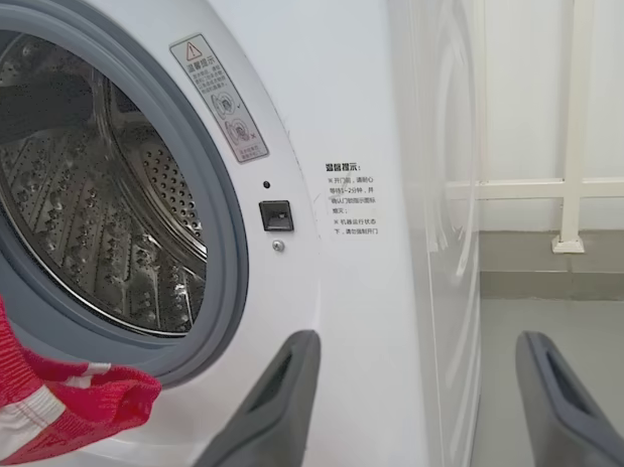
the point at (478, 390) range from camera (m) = 0.679
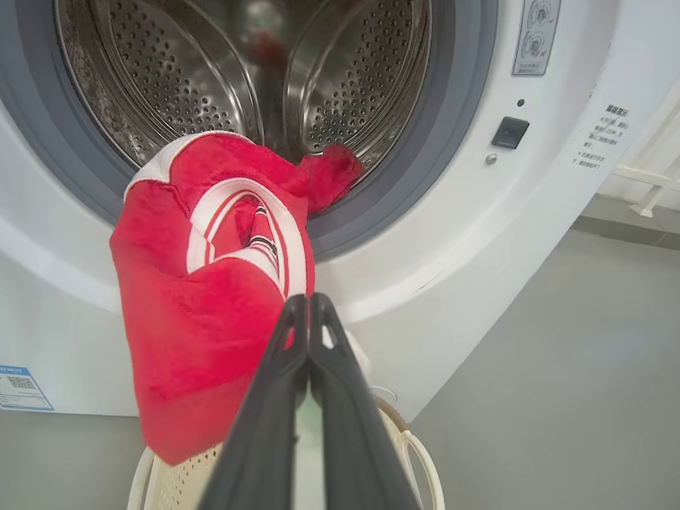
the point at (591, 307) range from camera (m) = 0.905
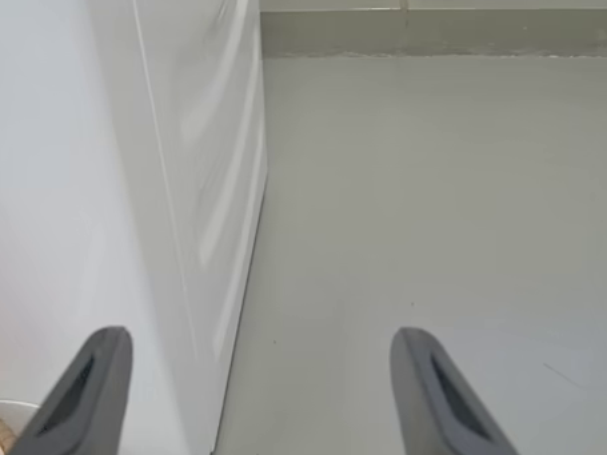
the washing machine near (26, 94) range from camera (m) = 0.232
